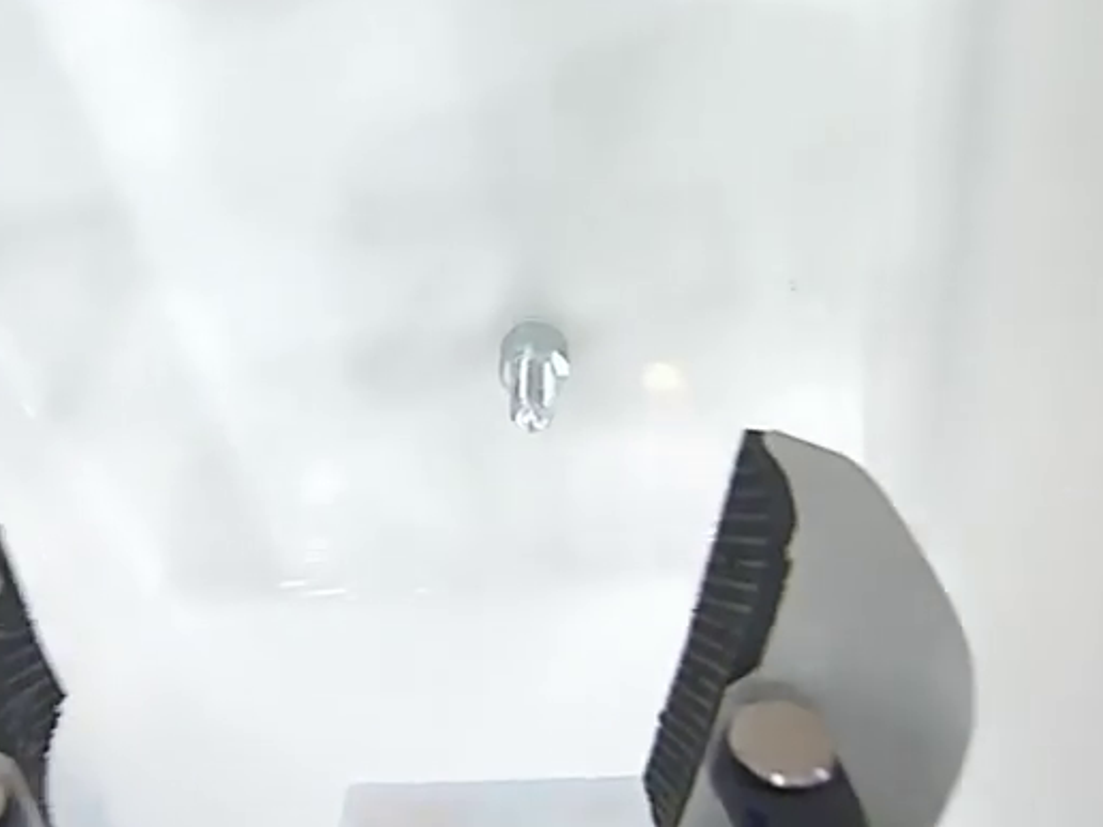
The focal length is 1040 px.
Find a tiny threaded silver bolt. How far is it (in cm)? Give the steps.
Position in the image: (529, 370)
Endpoints: (534, 321), (534, 430)
Span in pixels = 430 − 321 = 109 px
Actual span ≈ 2.0 cm
Depth = focal length × actual span / span in pixels = 1040 × 2.0 / 109 = 19.1 cm
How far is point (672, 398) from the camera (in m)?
0.19
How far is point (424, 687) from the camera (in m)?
0.25
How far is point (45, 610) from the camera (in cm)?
24.9
